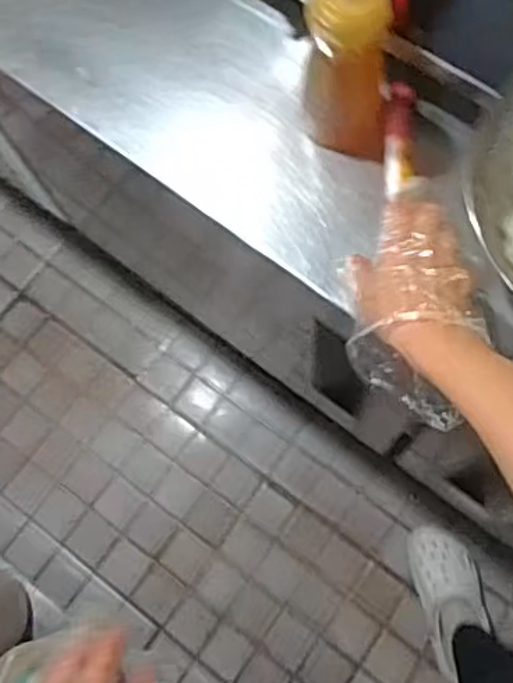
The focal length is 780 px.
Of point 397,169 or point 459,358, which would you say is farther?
point 397,169

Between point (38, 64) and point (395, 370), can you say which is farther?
point (38, 64)

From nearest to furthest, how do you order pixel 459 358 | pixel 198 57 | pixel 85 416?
pixel 459 358 < pixel 198 57 < pixel 85 416

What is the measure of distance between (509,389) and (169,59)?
48.4 cm

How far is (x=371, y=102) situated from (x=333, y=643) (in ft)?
3.204

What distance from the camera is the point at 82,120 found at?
0.748 m

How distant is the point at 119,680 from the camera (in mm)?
431

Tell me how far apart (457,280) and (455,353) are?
0.083 metres

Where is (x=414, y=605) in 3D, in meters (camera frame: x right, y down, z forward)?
(0.262, 0.431, 1.328)

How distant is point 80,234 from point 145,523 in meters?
0.571

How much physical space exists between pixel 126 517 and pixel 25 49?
34.96 inches

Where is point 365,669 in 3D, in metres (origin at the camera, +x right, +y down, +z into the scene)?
(0.179, 0.527, 1.317)

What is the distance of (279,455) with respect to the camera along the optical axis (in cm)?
143.1

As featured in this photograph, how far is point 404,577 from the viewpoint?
134.2 cm

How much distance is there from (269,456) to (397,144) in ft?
2.781

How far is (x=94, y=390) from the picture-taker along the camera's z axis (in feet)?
4.879

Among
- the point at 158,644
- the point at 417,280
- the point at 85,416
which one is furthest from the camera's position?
the point at 85,416

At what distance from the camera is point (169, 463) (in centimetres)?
145.2

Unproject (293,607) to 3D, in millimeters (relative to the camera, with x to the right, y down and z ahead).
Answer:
(64, 443, 1366)

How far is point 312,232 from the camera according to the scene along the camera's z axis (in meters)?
0.708

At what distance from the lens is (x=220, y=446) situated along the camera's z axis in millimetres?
1455

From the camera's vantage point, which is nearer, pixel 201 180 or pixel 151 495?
pixel 201 180

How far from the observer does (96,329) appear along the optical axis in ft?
4.942
